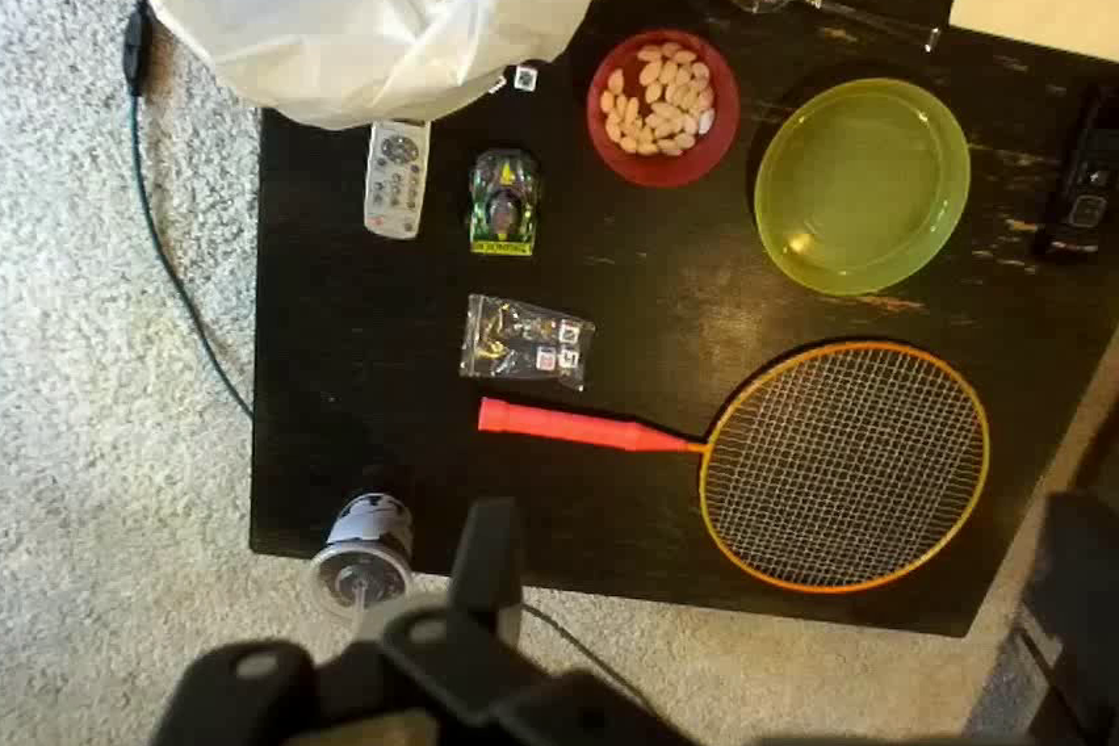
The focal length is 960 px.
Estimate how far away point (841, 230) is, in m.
0.858
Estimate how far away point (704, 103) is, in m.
0.794
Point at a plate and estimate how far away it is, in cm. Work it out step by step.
Location: (859, 204)
Endpoints: (762, 236), (963, 135)
Apparent span = √((963 − 762)² + (236 − 135)²) = 225 px
Physical span ≈ 18.5 cm
Depth = focal length × physical span / apparent span = 960 × 18.5 / 225 = 78.9 cm
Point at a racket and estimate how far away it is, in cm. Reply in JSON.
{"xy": [841, 453], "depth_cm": 97.2}
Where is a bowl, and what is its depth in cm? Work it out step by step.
Location: (661, 171)
Endpoints: (662, 29), (662, 187)
Apparent span = 187 − 29 = 158 px
Physical span ≈ 12.5 cm
Depth = focal length × physical span / apparent span = 960 × 12.5 / 158 = 75.9 cm
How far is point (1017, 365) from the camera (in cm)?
93.4
